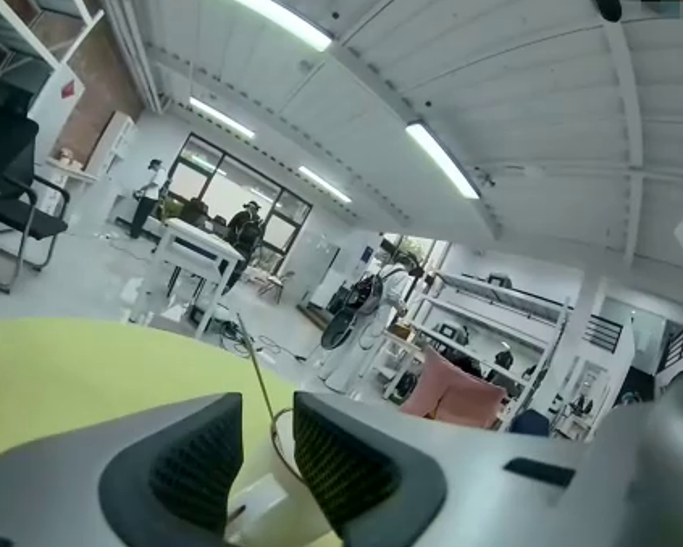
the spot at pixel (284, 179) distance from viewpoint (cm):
487
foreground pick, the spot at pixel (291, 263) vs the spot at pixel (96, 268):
spot at pixel (96, 268)
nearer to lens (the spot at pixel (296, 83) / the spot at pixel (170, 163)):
spot at pixel (296, 83)
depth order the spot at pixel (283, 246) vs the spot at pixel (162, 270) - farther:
spot at pixel (283, 246)
